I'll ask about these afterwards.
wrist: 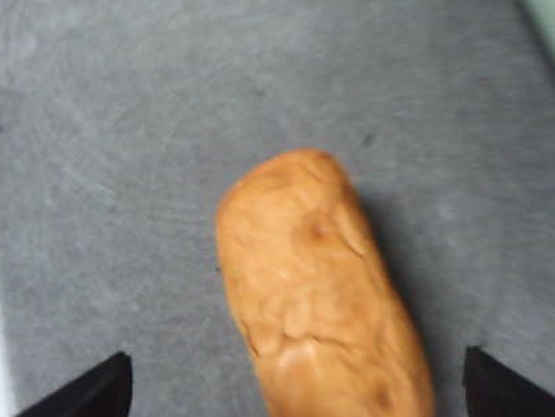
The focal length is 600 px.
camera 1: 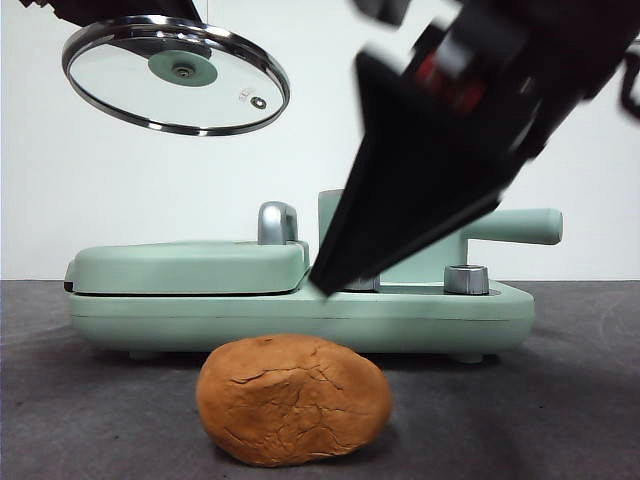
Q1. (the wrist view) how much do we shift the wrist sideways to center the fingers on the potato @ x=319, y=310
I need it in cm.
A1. Right: 0.5 cm.

